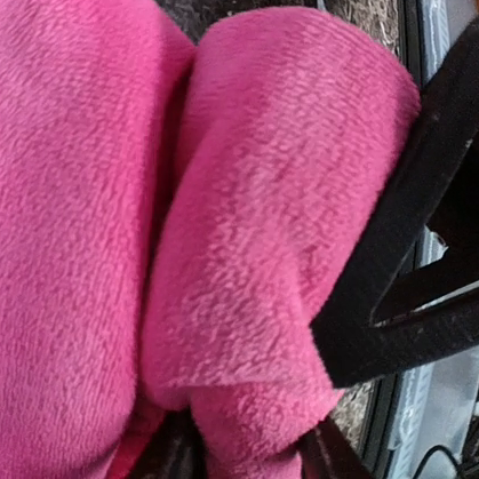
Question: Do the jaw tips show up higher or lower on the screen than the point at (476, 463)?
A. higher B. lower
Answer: A

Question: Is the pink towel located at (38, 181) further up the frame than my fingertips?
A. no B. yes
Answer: B

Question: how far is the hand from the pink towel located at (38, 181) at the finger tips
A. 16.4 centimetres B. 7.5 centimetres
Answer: B

